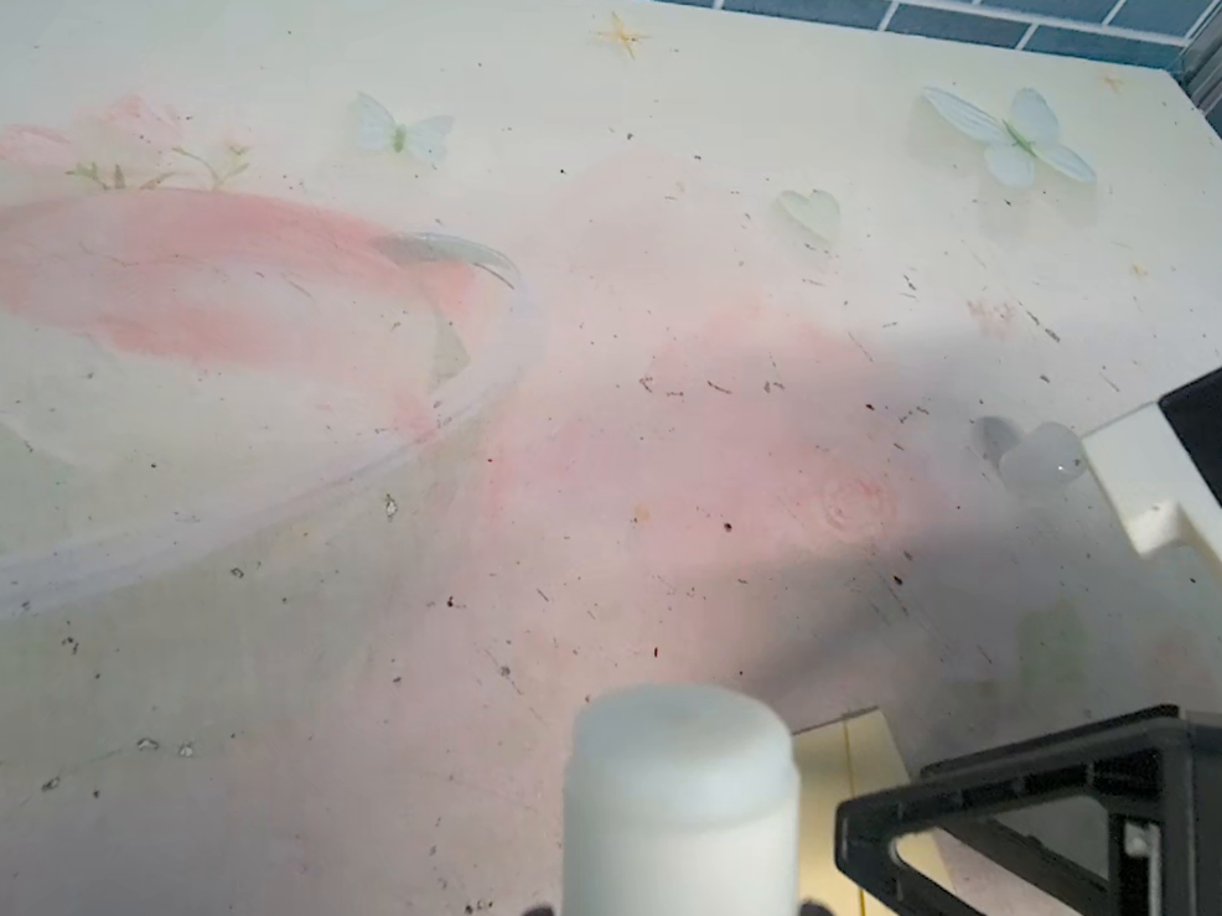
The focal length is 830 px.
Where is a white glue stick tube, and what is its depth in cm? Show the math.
Position in the image: (681, 802)
Endpoints: (563, 910), (796, 910)
Apparent span = 796 - 563 = 233 px
Physical span ≈ 2.1 cm
Depth = focal length · physical span / apparent span = 830 · 2.1 / 233 = 7.5 cm
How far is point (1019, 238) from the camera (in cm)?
46.1
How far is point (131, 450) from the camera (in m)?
0.255
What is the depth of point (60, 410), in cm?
25.5
